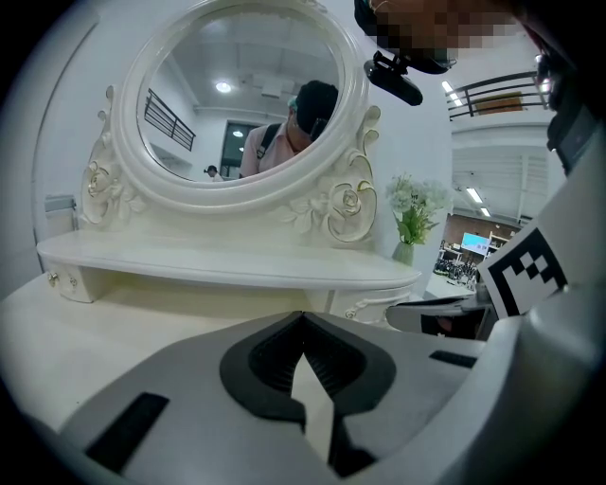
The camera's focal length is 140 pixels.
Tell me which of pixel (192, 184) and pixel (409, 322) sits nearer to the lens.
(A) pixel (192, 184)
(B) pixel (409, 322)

(B)

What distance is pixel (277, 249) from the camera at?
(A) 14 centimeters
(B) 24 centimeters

(B)

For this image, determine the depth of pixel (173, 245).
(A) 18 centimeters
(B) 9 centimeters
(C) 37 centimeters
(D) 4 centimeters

(A)

